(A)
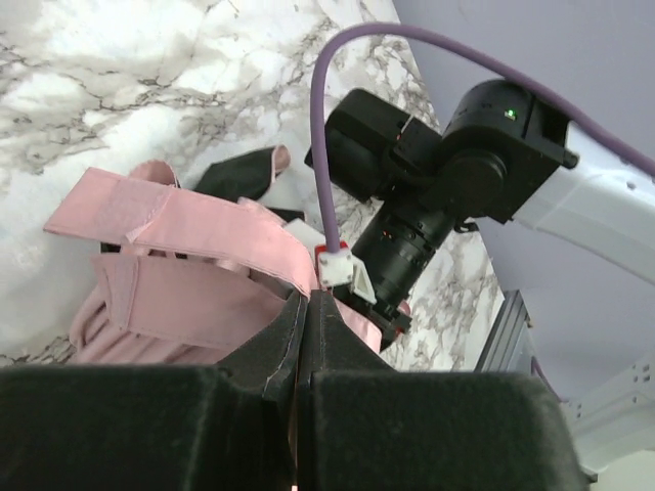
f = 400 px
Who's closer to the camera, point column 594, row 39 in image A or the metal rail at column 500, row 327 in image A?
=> point column 594, row 39 in image A
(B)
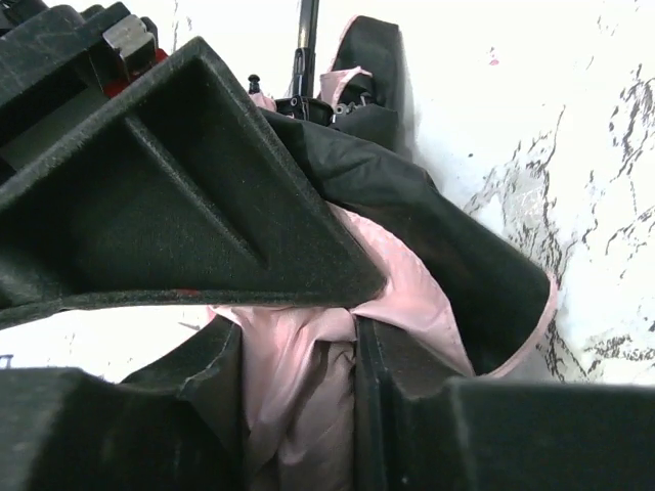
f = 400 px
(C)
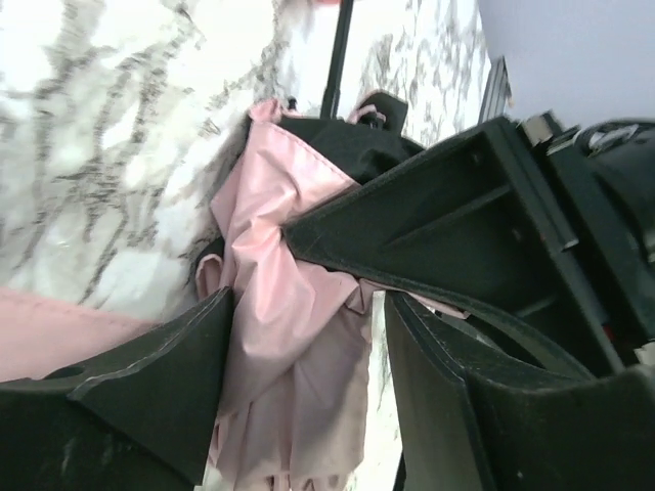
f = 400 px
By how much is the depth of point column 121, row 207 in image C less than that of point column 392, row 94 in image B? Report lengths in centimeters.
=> 2.0 cm
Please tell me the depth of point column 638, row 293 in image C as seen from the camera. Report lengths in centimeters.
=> 12.3 cm
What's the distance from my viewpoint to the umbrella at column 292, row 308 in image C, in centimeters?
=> 13.3 cm
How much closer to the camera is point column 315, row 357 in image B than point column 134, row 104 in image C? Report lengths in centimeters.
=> 2.8 cm
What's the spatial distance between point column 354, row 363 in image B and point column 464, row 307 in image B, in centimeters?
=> 3.3 cm
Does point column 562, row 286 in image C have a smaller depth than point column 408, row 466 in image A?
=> no
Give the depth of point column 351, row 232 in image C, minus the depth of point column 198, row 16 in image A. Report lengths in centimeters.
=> -18.6 cm
